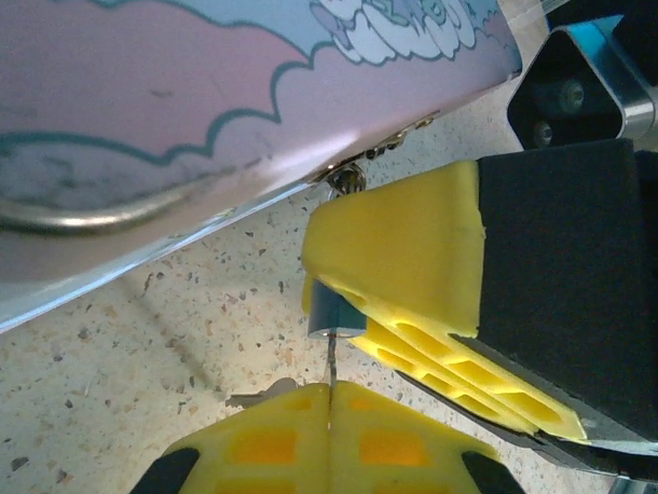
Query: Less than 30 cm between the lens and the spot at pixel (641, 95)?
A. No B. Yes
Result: B
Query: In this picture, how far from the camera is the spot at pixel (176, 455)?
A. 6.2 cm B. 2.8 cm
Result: A
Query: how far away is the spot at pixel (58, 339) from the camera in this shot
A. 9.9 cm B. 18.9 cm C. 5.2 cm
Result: A
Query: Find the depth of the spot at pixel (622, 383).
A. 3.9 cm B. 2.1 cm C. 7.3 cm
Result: C
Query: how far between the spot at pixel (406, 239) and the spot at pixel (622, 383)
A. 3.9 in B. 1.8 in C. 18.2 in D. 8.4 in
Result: B
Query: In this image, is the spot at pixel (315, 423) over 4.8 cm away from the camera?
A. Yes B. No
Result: A
